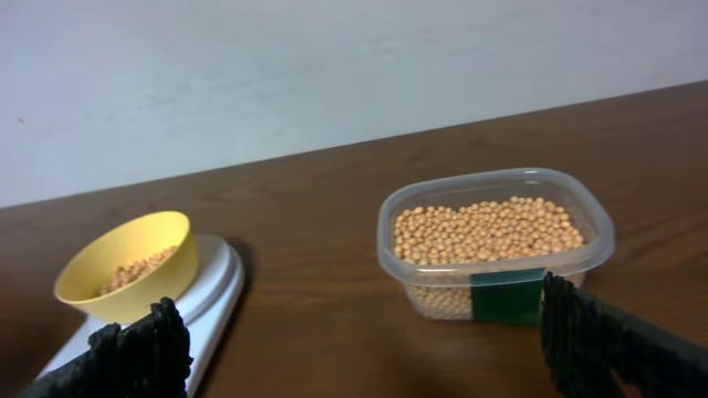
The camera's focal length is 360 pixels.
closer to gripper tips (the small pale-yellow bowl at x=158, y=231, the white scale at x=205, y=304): The white scale
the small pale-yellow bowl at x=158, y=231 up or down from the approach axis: Down
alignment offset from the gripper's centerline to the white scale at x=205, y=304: Left by 13.2 cm / down by 15.0 cm
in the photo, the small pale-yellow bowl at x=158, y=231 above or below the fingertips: Above
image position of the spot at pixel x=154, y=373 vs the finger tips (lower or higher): Lower
